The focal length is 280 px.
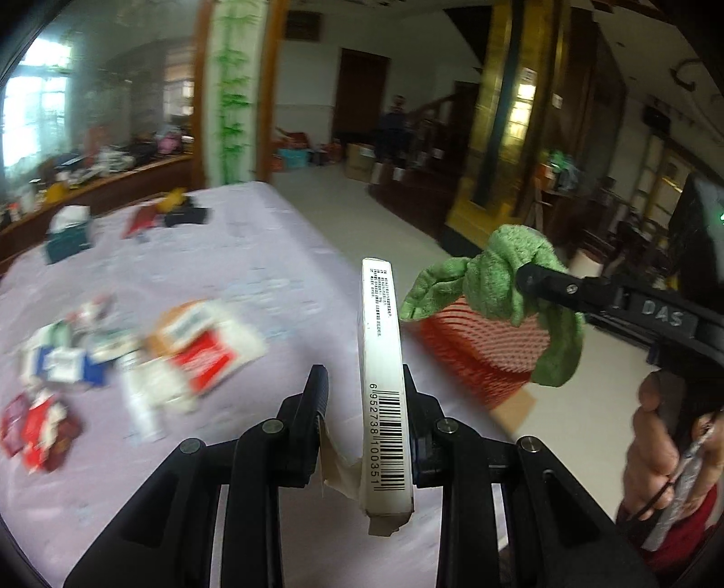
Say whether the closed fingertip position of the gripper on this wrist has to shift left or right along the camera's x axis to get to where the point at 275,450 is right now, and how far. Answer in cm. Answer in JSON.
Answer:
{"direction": "left", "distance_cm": 2.5}

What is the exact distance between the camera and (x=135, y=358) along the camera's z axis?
0.204m

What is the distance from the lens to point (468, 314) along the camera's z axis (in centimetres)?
41.9

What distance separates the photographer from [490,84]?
4.289ft

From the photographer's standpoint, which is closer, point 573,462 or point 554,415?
point 573,462

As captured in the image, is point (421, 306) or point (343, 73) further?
point (343, 73)

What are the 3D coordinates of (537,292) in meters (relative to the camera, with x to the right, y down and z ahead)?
(0.099, -0.005, 0.133)

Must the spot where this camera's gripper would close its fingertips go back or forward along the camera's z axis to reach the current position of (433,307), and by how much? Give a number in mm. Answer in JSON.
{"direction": "forward", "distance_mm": 84}

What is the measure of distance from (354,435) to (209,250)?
0.373 m

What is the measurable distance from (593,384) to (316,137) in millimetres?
4810

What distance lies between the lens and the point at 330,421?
22.1 cm

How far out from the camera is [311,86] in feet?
11.236

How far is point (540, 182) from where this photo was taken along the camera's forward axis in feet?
5.271

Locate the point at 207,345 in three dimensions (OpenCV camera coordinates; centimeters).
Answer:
(-14.1, 4.1, 22.7)

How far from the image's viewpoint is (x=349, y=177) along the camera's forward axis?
3.522 m

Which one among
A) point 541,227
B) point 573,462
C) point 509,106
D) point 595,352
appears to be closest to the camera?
point 573,462

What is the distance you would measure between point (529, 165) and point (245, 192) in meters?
1.826

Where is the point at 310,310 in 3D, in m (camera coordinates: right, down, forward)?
(-0.059, 0.011, 0.328)

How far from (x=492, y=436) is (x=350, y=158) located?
12.357 feet

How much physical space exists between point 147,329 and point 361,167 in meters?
3.562

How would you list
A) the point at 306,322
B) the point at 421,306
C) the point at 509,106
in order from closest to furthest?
the point at 421,306 < the point at 306,322 < the point at 509,106

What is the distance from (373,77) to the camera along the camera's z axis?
12.149ft

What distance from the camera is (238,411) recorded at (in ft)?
0.706

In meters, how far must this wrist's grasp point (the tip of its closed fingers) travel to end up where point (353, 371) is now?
0.137

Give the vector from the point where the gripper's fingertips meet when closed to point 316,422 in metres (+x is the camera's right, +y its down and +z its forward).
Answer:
(-0.014, 0.005, -0.045)

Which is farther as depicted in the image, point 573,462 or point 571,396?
point 571,396

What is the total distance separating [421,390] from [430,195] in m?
2.693
